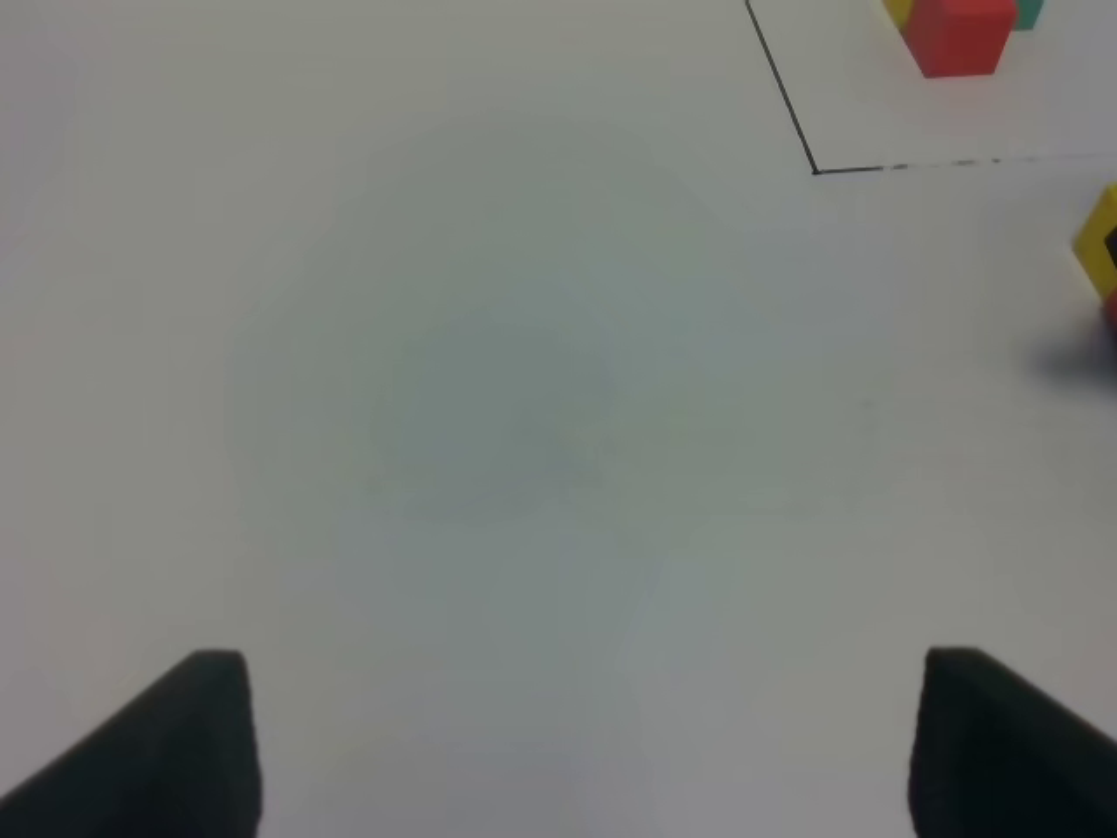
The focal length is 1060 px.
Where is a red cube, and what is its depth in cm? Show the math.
Location: (955, 35)
Edge pixels: (906, 39), (1007, 39)
Apparent size = 1007 - 906 = 101 px
True size ≈ 5.5 cm
Distance from the camera = focal length · true size / apparent size = 1060 · 5.5 / 101 = 57.7 cm
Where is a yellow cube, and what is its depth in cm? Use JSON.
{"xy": [1091, 248], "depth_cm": 49.9}
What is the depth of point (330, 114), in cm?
55.3
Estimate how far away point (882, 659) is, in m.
0.377
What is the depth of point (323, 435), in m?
0.429
